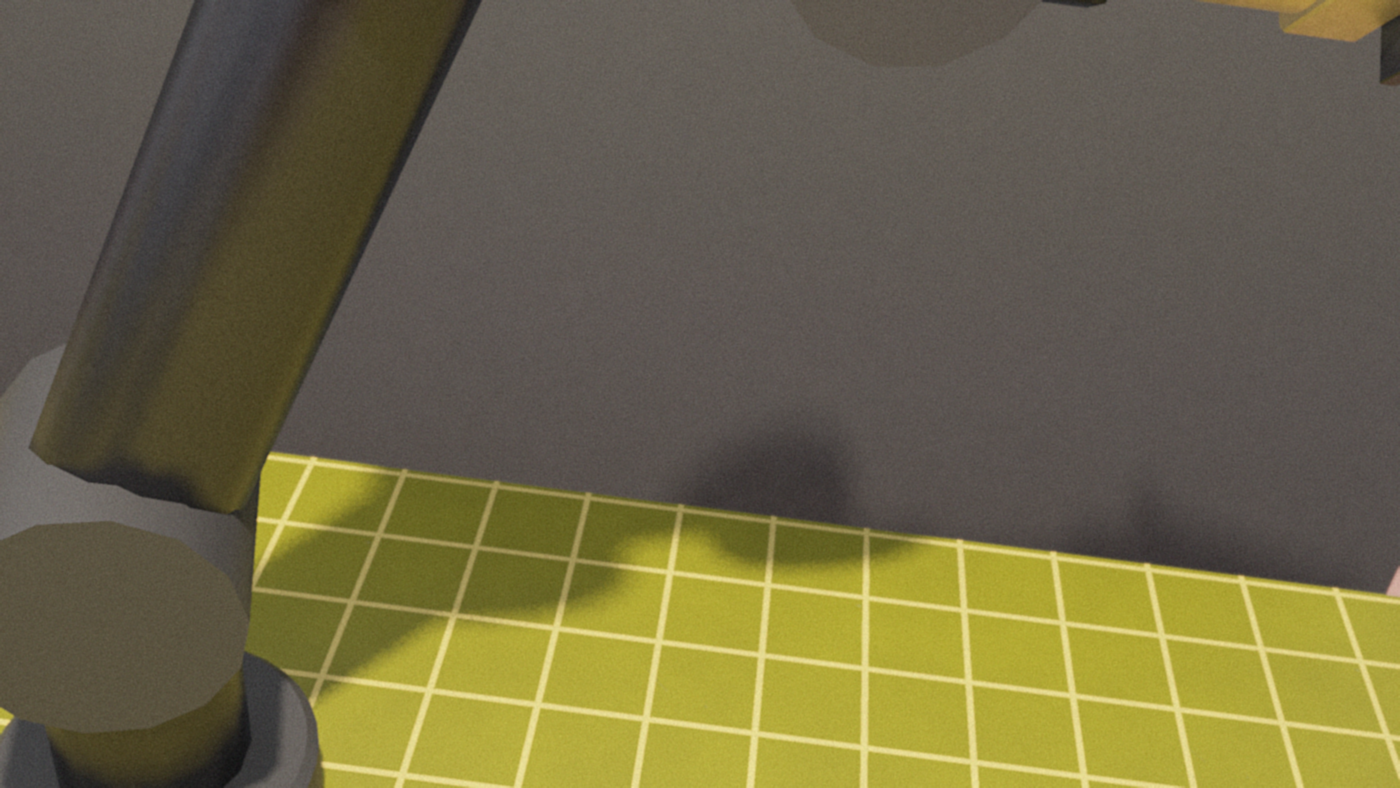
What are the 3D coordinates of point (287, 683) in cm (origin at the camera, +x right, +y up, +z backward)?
(-15.8, -11.1, -59.5)

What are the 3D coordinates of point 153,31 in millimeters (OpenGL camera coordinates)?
(-295, 196, -838)

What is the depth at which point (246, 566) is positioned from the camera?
48.4 centimetres

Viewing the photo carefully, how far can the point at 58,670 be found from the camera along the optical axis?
1.547ft

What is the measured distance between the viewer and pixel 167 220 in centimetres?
41.5

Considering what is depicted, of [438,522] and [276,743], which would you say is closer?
[276,743]

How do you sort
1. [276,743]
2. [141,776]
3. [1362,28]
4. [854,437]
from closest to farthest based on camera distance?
[1362,28]
[141,776]
[276,743]
[854,437]

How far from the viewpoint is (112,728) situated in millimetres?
490

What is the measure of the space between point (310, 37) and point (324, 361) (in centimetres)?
59.0

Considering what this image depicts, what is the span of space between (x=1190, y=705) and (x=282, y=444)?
58.7 cm

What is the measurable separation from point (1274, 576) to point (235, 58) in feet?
2.58

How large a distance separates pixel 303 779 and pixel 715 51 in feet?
1.43

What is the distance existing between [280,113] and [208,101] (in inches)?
0.80

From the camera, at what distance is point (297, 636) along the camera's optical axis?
0.66 m

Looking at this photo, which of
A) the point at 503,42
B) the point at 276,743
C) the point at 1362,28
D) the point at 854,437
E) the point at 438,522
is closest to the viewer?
the point at 1362,28

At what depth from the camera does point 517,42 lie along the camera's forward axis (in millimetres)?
822

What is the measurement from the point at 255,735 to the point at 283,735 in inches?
0.40

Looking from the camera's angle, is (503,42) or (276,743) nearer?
(276,743)

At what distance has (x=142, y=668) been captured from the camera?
477 millimetres

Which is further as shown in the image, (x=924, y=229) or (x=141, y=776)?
(x=924, y=229)

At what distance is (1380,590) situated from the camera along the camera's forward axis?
0.98 meters

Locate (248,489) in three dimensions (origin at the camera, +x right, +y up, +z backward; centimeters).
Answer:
(-14.2, -3.0, -48.7)

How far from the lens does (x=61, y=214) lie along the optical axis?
91.1cm
